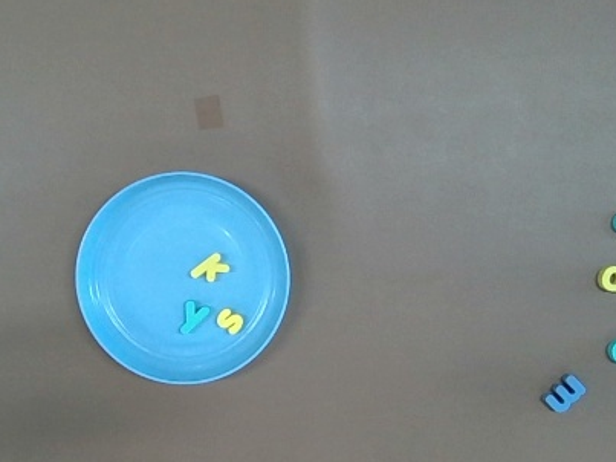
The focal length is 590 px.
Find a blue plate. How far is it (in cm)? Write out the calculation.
Pixel: (159, 318)
Endpoints: (77, 278), (289, 278)
Apparent size = 289 - 77 = 212 px
Physical size ~ 19.7 cm
Distance from the camera = focal length * physical size / apparent size = 590 * 19.7 / 212 = 54.8 cm
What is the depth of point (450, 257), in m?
0.57
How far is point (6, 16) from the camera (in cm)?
54.6
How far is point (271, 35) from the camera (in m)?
0.55
